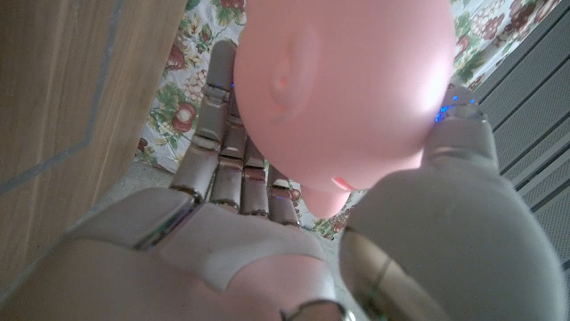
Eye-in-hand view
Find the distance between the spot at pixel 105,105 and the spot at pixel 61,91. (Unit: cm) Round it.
My estimate is 11 centimeters.
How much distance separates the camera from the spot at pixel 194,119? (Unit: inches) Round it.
Roughly 24 inches.
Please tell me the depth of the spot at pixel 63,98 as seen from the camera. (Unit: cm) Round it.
It's about 26 centimeters away.
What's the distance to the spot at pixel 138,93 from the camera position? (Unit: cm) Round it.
Depth: 45 centimeters.
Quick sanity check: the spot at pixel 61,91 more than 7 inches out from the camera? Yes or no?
Yes.
